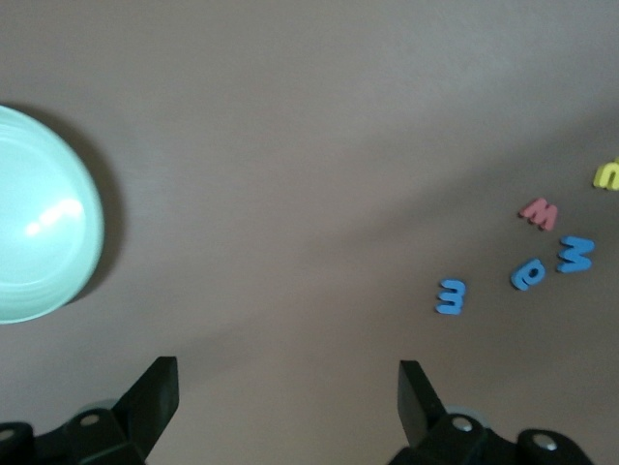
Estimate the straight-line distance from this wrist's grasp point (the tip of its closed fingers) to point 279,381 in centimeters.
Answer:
25.8

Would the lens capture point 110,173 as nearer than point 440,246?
Yes

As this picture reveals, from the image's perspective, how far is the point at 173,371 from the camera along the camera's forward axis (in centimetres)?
14.6

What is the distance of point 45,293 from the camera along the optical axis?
1.175 feet

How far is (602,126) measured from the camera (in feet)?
1.227

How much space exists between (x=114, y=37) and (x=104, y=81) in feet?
0.130

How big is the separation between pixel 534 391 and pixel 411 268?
0.696 feet

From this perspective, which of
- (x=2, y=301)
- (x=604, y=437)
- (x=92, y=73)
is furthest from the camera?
(x=604, y=437)

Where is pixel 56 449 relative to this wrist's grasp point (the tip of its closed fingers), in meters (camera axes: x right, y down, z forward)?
(-0.058, -0.005, -0.065)

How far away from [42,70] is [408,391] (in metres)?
0.397

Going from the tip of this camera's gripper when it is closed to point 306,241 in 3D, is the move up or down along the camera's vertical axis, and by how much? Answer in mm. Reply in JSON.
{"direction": "up", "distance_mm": 57}

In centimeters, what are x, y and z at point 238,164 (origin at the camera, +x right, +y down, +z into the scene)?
(-7.1, -6.9, 35.8)

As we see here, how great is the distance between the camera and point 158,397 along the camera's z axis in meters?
0.131

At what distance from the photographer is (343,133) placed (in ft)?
1.179

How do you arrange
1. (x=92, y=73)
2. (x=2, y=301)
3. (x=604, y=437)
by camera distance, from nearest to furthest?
1. (x=92, y=73)
2. (x=2, y=301)
3. (x=604, y=437)

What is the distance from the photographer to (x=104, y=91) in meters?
0.339

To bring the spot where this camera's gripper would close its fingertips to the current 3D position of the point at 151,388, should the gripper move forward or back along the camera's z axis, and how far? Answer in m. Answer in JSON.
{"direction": "back", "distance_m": 0.039}

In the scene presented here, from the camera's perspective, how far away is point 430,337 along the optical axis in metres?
0.405

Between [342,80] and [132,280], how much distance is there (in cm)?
28.3

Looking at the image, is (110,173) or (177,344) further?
(177,344)

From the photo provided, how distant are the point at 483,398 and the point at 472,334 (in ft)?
0.265

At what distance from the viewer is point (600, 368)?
42.5 centimetres

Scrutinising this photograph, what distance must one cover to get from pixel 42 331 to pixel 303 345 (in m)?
0.266

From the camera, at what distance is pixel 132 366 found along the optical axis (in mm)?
390

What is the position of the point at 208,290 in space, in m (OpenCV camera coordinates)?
(-0.105, 0.054, 0.380)

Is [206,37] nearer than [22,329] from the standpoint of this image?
Yes

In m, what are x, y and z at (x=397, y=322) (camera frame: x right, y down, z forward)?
(0.090, 0.091, 0.400)
